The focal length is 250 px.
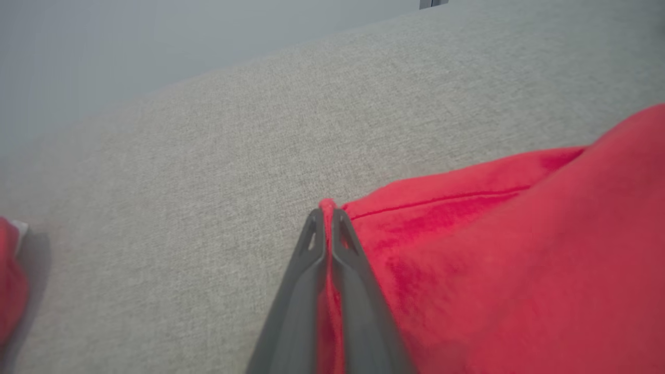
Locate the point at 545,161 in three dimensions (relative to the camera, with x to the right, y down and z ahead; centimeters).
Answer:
(9.2, -1.6, 10.7)

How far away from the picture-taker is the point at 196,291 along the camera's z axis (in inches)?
4.05

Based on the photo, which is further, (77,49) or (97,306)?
(77,49)

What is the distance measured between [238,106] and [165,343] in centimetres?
14.6

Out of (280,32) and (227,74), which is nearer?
(227,74)

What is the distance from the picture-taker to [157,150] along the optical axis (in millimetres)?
163

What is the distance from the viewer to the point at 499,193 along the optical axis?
0.104m

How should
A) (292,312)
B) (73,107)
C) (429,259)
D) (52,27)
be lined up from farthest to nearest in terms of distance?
(73,107), (52,27), (429,259), (292,312)

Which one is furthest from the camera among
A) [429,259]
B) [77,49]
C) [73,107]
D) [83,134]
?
[73,107]

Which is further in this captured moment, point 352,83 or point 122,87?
point 122,87

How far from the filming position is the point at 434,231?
10.1cm

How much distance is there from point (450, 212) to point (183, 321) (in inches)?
4.46

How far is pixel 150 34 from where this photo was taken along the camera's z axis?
0.410 meters

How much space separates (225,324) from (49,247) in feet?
0.399

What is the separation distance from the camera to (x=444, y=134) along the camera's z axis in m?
0.128

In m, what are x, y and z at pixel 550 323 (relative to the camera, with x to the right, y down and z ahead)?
(0.067, 0.038, 0.075)

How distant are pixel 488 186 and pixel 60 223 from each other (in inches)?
8.87

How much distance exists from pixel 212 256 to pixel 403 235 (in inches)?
3.19

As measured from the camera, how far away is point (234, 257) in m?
0.108

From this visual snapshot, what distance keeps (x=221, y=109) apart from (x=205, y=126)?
0.020 meters

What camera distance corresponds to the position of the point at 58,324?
0.105 m

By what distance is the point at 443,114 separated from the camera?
0.136 metres

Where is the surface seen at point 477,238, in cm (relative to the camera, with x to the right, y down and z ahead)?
(5.4, 1.4, 9.3)
